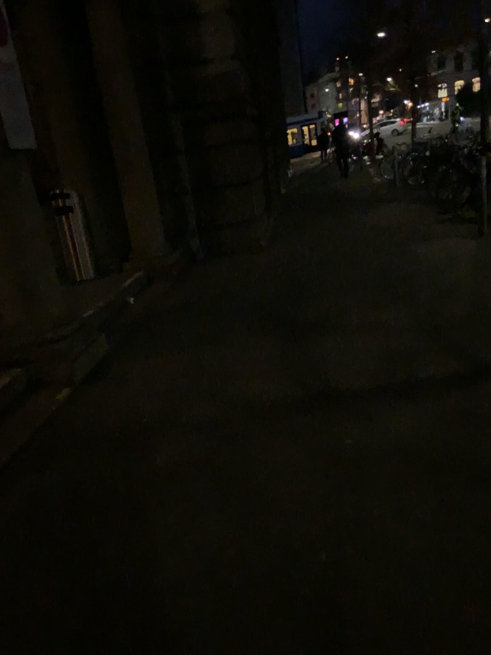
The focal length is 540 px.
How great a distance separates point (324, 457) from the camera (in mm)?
2535

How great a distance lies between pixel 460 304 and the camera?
425cm

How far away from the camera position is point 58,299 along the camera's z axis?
385 cm

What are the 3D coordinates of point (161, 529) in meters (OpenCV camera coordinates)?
(-0.34, 0.84, 2.18)

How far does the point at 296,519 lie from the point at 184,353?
2.06m

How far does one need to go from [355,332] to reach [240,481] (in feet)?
6.18

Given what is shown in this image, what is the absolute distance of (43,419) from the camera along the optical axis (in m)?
3.23

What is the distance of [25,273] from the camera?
3.62 m

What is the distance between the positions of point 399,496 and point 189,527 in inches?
33.8

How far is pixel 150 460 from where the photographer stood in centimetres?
268

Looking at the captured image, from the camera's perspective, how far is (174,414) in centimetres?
312

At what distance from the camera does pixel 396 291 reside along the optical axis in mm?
4801

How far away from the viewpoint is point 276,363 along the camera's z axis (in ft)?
11.9

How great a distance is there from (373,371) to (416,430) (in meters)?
0.73

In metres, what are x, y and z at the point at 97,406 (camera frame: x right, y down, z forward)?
(-0.91, 0.53, 3.34)

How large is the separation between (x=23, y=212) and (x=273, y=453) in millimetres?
2267

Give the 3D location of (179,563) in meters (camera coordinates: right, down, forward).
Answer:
(-0.24, 0.89, 1.99)
